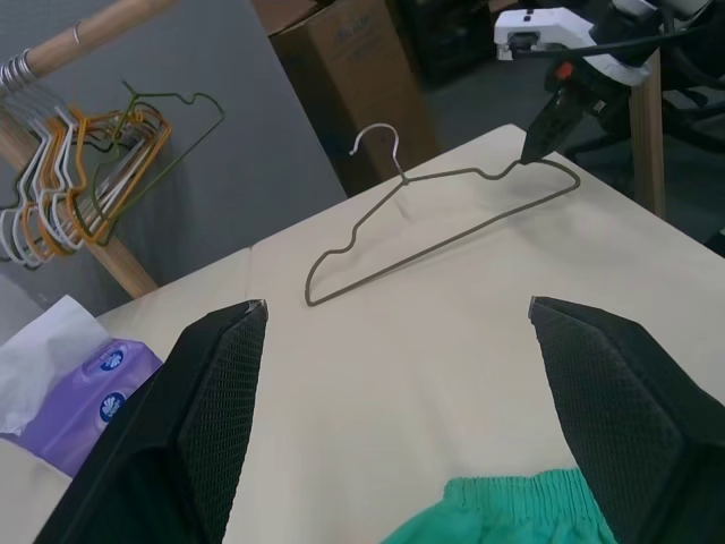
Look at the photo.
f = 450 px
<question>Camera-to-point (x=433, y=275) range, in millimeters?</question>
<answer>392 millimeters</answer>
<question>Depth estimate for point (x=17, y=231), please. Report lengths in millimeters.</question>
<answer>481 millimeters</answer>
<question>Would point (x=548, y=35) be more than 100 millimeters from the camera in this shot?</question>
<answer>yes</answer>
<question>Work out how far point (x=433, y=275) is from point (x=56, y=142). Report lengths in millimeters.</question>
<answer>468 millimeters</answer>
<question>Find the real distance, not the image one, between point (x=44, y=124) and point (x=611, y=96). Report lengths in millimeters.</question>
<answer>592 millimeters</answer>
